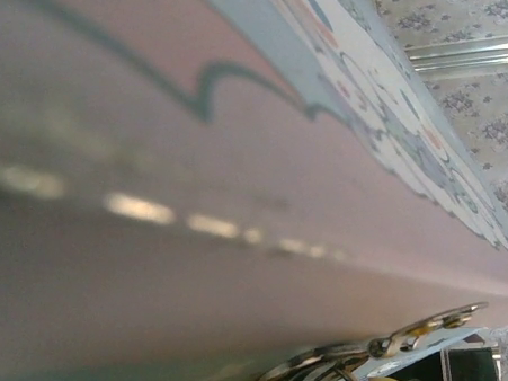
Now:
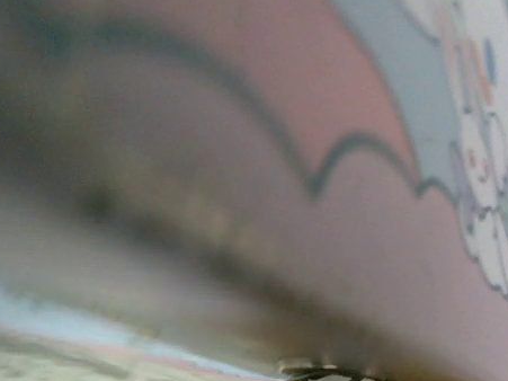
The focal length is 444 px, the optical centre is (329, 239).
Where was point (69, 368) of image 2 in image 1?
out of view
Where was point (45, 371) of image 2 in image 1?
out of view
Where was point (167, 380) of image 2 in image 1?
out of view
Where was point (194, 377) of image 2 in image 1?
out of view
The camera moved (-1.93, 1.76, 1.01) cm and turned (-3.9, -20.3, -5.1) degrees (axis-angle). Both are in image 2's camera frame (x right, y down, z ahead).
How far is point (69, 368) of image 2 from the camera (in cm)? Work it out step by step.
Same point in image 1: out of view, so can't triangulate
Estimated depth ≈ 11.2 cm
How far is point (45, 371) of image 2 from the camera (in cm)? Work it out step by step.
Same point in image 1: out of view, so can't triangulate
Estimated depth ≈ 10.8 cm
